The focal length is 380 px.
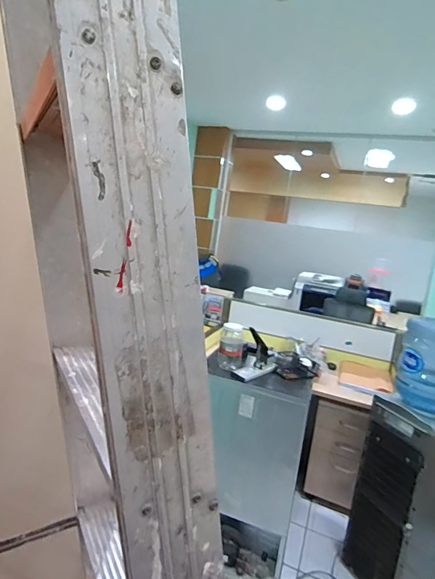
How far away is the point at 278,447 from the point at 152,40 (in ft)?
5.928

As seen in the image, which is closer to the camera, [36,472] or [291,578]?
[36,472]

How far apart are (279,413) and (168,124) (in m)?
1.674

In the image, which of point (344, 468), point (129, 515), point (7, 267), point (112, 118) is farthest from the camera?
point (344, 468)

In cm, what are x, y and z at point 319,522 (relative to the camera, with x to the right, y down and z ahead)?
(54.9, 125.6, 218.7)

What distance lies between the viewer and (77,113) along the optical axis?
0.203 m

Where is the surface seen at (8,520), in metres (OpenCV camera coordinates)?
(-0.532, 0.586, 0.996)

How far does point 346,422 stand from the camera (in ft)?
7.624

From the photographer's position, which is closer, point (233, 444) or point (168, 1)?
point (168, 1)

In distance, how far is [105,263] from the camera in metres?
0.227

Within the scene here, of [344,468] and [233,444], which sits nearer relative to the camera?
[233,444]

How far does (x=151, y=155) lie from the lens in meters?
0.230

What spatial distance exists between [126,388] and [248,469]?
1823mm

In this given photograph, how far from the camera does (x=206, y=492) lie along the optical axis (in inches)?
11.70

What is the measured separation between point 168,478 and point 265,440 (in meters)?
1.634

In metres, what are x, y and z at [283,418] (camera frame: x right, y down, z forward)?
(0.288, 0.567, 1.749)

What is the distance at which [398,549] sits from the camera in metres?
1.831

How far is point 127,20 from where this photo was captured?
20.9 centimetres

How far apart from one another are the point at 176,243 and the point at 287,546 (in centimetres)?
234.3

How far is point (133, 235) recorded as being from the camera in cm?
23.2

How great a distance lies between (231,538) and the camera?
6.418ft

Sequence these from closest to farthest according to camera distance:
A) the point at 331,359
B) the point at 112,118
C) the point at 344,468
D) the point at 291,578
the point at 112,118, the point at 291,578, the point at 344,468, the point at 331,359

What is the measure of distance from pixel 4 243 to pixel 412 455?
1.861 m
